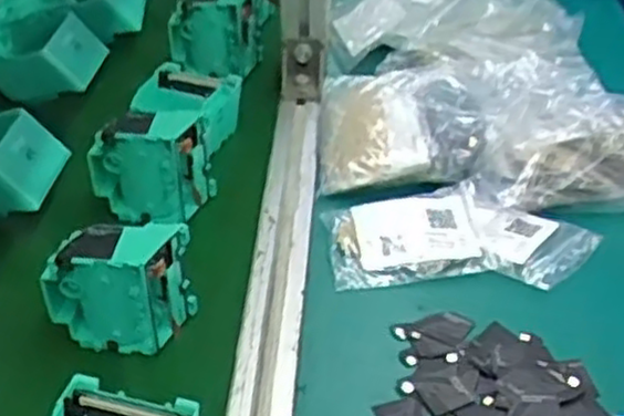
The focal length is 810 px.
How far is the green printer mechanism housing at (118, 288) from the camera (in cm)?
49.0
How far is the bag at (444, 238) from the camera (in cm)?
56.1
